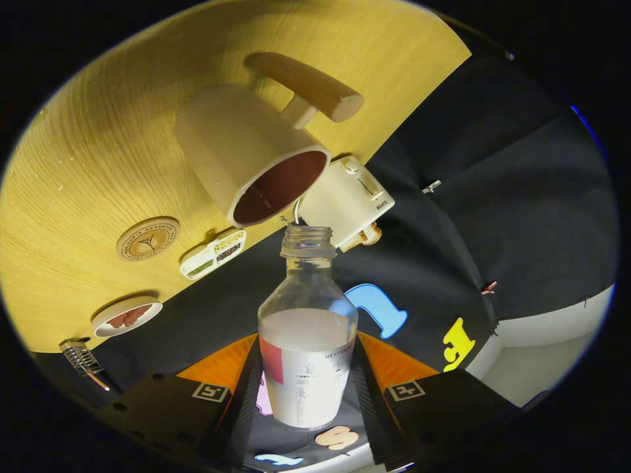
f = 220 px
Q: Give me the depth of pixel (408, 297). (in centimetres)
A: The depth is 80.5 centimetres.
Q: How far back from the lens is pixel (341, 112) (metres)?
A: I'd say 0.078 metres.
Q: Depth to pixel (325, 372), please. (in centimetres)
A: Estimated at 9.5 centimetres.
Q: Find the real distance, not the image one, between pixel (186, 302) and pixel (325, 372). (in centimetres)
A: roughly 64.1 centimetres
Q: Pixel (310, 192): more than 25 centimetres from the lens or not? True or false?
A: true
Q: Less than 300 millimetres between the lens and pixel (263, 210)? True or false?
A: true
